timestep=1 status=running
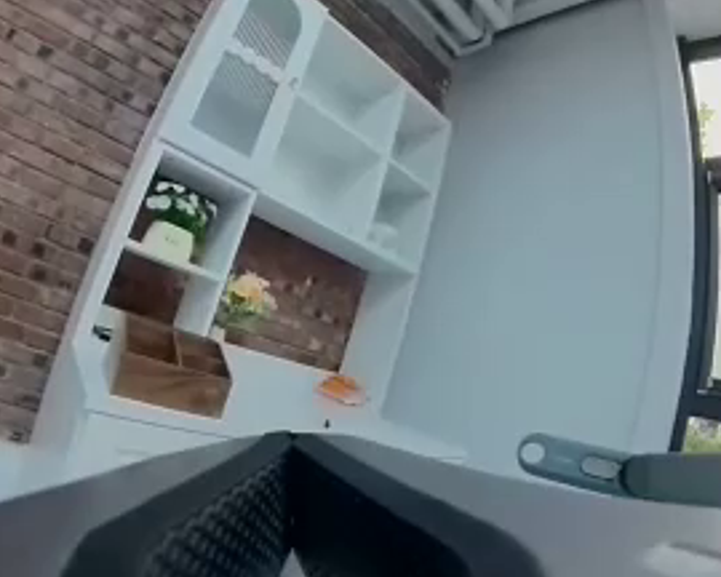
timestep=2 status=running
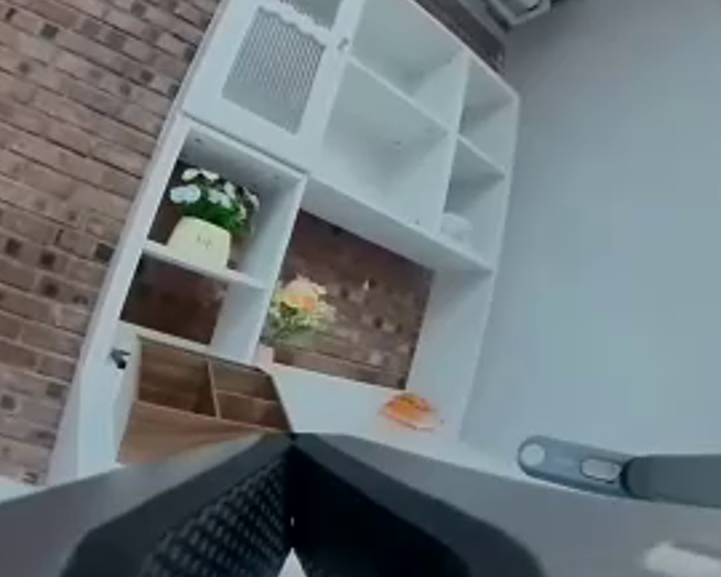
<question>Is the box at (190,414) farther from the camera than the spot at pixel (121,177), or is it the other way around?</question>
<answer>The spot at pixel (121,177).</answer>
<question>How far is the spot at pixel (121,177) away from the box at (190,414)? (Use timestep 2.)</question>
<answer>0.73m.</answer>
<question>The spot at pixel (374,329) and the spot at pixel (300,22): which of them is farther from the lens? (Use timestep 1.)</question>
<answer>The spot at pixel (374,329).</answer>
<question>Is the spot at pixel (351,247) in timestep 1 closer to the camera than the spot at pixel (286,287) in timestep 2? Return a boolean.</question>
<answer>False</answer>
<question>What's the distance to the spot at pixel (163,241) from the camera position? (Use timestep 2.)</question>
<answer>0.76m.</answer>
